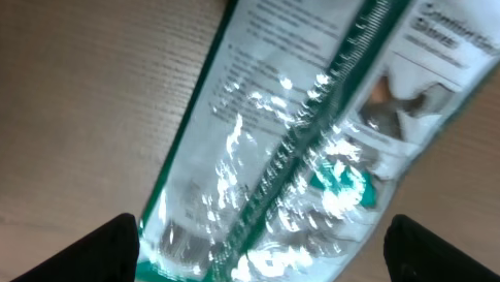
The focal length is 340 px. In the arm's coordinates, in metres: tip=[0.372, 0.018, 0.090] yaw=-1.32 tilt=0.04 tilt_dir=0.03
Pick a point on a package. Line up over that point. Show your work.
Package: pixel (378, 14)
Spot straight below the gripper: (256, 109)
Gap right in the picture ~ 0.055 m
Gap up in the picture ~ 0.050 m
Picture right, in the arm's axes = (cos(yaw), sin(yaw)) = (cos(-1.32), sin(-1.32)) = (0.248, -0.969)
Picture up, in the arm's axes = (-sin(yaw), cos(yaw)) = (0.969, 0.248)
Move = gap right * picture right + gap up * picture up = 0.055 * (0.248, -0.969) + 0.050 * (0.969, 0.248) = (0.062, -0.041) m
Target = tip + move = (0.372, 0.018) + (0.062, -0.041) = (0.434, -0.023) m
Distance to move = sqrt(0.062**2 + (-0.041)**2) = 0.074 m
Lined up before moving (within 0.02 m)? 0.074 >= 0.02, so no
